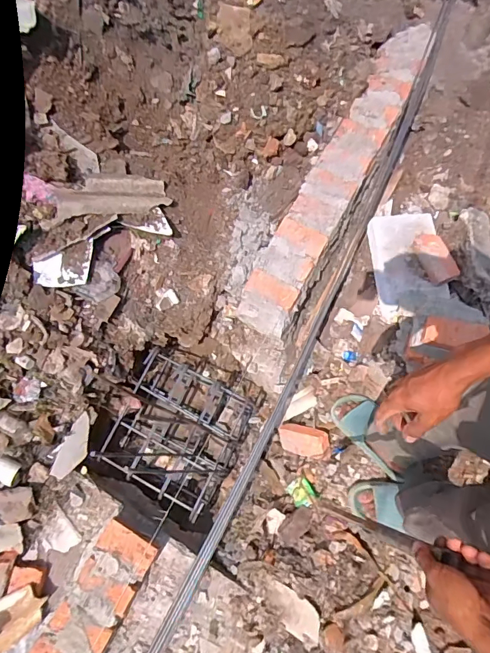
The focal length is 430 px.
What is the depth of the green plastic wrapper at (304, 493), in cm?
126.8
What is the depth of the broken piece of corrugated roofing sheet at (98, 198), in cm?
127.7
